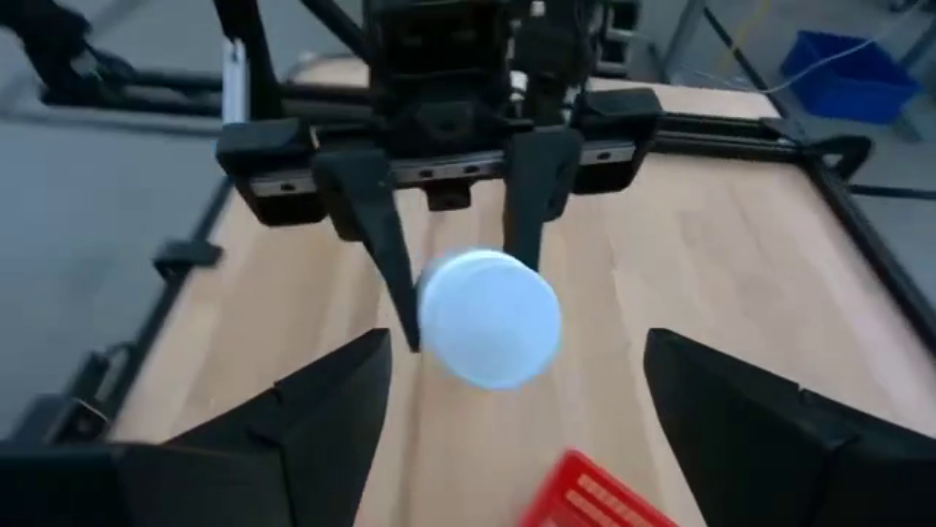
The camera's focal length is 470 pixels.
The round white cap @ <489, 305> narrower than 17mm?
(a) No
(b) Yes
a
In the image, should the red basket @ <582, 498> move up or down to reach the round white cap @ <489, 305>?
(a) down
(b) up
b
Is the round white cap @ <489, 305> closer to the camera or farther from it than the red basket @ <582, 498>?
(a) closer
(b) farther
a
